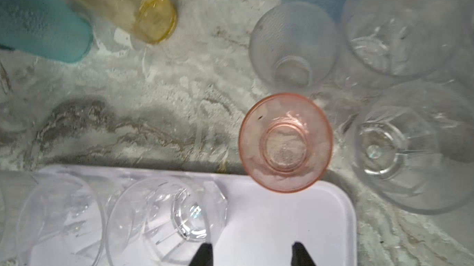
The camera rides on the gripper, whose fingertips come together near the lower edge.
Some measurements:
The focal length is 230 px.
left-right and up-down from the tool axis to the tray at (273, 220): right 0.019 m / down 0.105 m
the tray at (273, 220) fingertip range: 0.157 m
